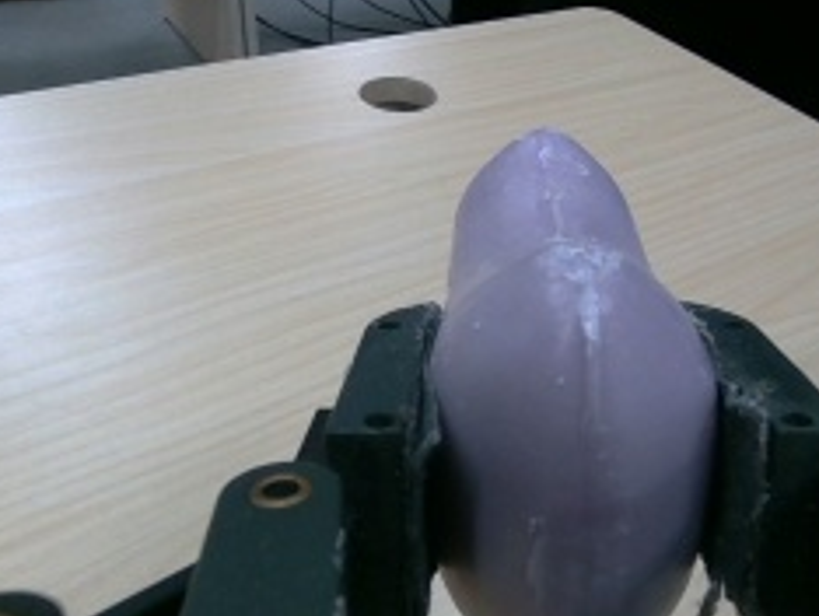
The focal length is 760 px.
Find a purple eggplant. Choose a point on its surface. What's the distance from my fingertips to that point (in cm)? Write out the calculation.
Where the fingertips would meet: pixel (558, 362), depth ≈ 11.4 cm
Purple eggplant: pixel (568, 418), depth ≈ 7.3 cm
Ahead = object depth - fingertip depth = 7.3 - 11.4 = -4.1 cm
Right of the fingertips ≈ -0.2 cm
Down from the fingertips ≈ 0.3 cm
Distance = √(ahead² + right² + down²) = √((-4.1)² + (-0.2)² + 0.3²) = 4.1 cm
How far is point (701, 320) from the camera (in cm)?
10.1
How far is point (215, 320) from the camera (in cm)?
31.8
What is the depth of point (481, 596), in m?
0.080
